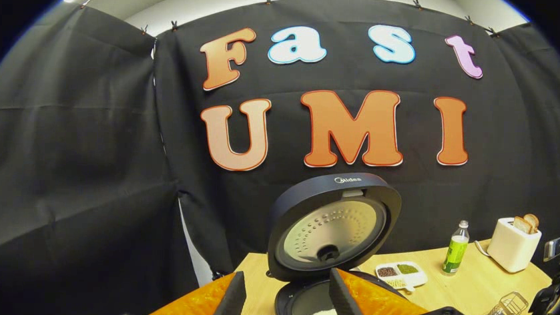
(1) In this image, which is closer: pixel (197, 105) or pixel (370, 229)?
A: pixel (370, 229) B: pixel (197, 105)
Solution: A
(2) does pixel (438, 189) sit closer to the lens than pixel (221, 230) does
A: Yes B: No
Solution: A
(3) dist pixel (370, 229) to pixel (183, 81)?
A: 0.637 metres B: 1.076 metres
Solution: B
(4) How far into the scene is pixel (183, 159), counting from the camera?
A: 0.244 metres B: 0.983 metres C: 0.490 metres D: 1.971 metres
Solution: B
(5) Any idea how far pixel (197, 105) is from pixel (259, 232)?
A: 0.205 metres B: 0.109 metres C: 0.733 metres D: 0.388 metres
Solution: C
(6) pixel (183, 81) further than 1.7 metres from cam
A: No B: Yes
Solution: A
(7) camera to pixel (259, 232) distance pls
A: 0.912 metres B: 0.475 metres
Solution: A
